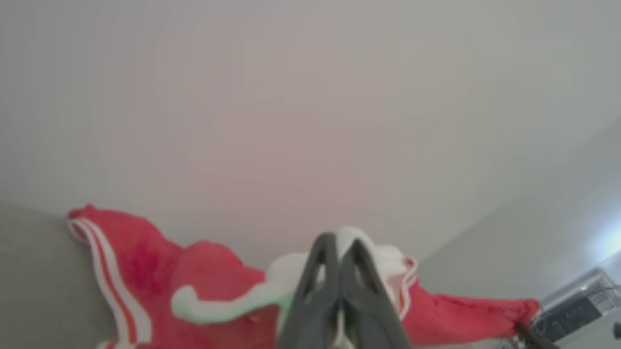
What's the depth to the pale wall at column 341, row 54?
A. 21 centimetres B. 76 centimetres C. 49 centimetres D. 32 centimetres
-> D
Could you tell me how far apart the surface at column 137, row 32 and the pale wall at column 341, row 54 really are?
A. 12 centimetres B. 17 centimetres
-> B
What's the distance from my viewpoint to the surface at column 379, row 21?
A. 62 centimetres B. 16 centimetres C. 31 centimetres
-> C
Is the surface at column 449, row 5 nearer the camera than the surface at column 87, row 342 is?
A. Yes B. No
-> B
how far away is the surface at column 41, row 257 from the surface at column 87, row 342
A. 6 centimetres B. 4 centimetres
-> A
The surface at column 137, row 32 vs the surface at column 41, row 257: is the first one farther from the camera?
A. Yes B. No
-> A
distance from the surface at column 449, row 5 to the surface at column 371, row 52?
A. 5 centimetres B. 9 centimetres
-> B
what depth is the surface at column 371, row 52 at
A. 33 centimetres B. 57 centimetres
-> A
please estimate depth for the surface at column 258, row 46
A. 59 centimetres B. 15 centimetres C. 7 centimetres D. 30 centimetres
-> D
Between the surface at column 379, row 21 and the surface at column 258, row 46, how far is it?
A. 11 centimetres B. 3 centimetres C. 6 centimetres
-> A
